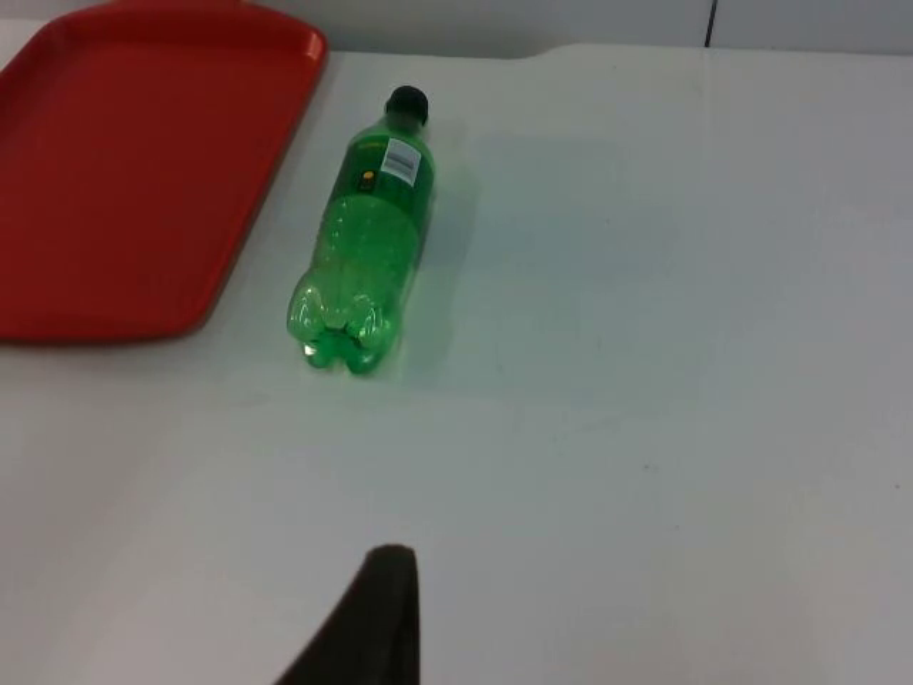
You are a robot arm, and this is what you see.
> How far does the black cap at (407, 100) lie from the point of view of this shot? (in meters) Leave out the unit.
0.623
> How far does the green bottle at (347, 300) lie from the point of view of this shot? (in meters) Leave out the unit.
0.482
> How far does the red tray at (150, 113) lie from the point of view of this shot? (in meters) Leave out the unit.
0.684
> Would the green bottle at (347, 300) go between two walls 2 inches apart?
no
